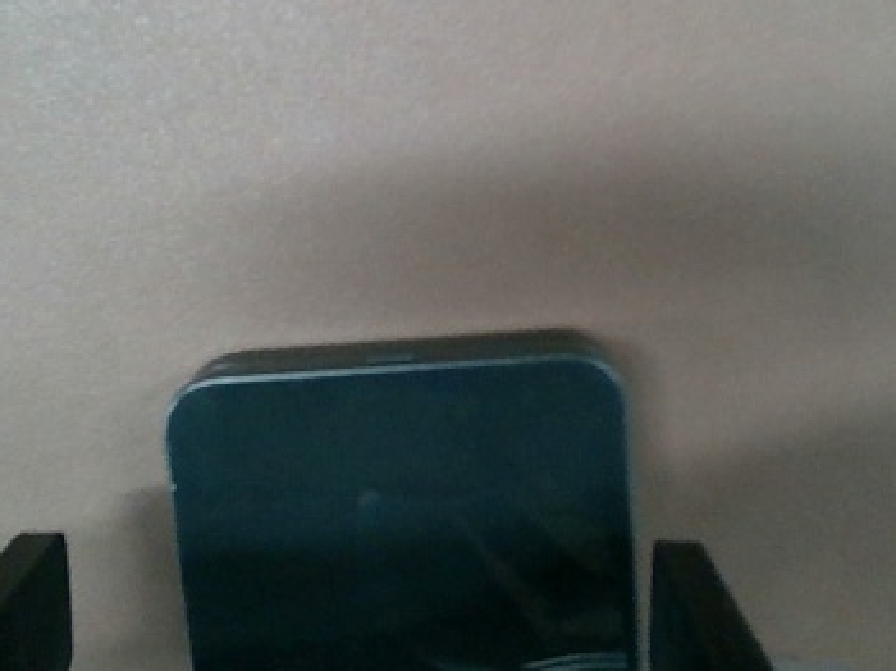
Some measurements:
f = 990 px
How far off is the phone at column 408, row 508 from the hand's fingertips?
1.6 centimetres away.
